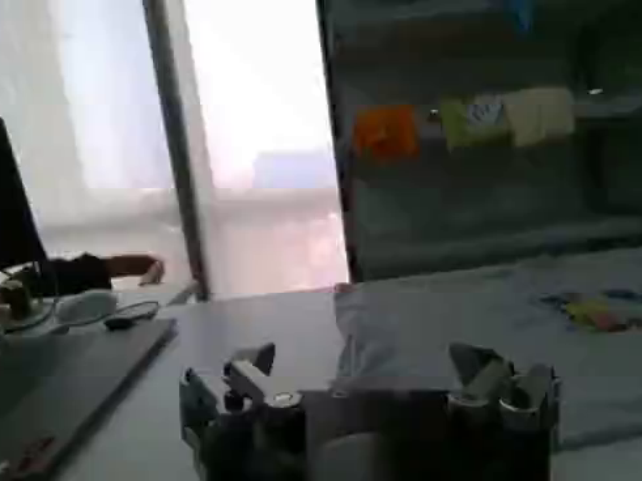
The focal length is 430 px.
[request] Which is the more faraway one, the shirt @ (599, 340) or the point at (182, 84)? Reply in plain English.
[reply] For the shirt @ (599, 340) versus the point at (182, 84), the deeper object is the point at (182, 84).
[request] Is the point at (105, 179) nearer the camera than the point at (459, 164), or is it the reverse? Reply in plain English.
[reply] Looking at the point at (105, 179) and the point at (459, 164), what sits nearer the lens is the point at (459, 164).
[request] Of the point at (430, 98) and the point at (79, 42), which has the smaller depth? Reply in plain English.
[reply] Of the point at (430, 98) and the point at (79, 42), nearest the camera position is the point at (430, 98).
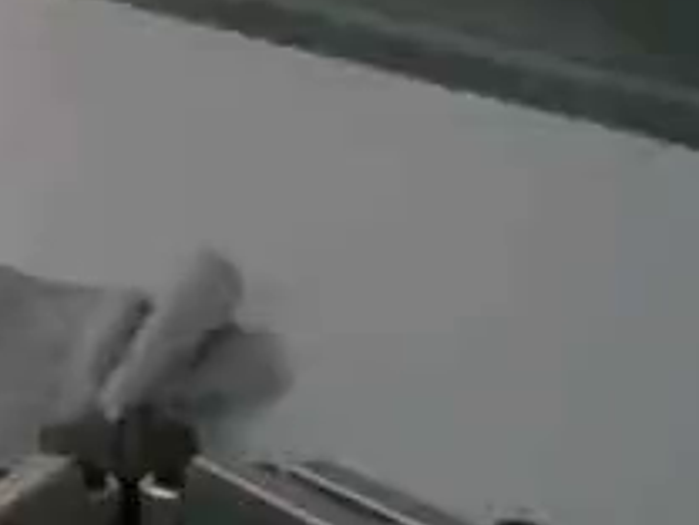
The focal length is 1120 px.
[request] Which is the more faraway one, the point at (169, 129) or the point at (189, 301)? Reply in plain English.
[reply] For the point at (169, 129) versus the point at (189, 301), the deeper object is the point at (169, 129).
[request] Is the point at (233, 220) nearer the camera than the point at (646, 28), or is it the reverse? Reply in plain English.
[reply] Looking at the point at (233, 220) and the point at (646, 28), what sits nearer the lens is the point at (233, 220).
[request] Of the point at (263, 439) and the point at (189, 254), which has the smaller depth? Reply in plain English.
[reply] Of the point at (263, 439) and the point at (189, 254), nearest the camera position is the point at (263, 439).
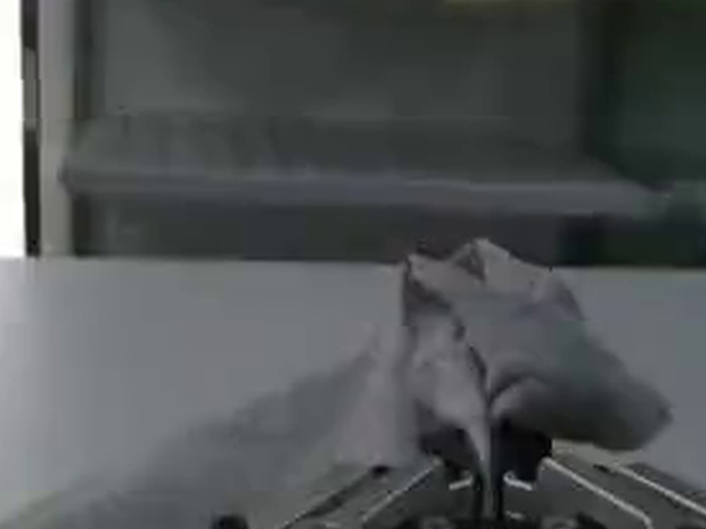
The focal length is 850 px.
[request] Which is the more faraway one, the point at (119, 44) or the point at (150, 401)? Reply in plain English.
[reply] For the point at (119, 44) versus the point at (150, 401), the deeper object is the point at (119, 44).
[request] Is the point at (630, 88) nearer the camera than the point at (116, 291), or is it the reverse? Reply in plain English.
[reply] Looking at the point at (630, 88) and the point at (116, 291), what sits nearer the lens is the point at (116, 291).
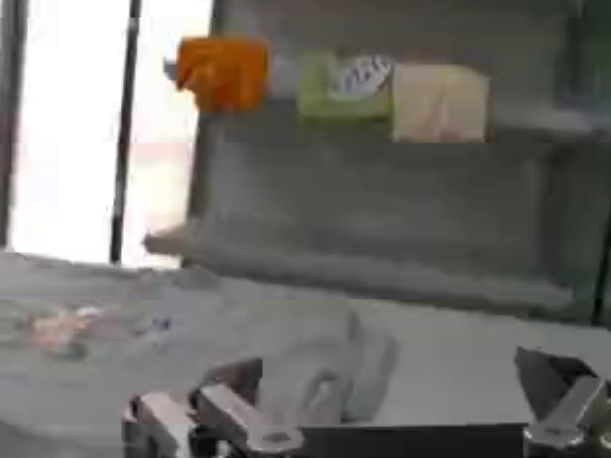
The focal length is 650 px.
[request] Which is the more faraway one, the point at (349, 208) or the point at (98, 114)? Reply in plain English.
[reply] For the point at (349, 208) versus the point at (98, 114), the deeper object is the point at (98, 114).
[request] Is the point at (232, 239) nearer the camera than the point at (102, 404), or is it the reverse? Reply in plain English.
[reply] Looking at the point at (232, 239) and the point at (102, 404), what sits nearer the lens is the point at (102, 404).
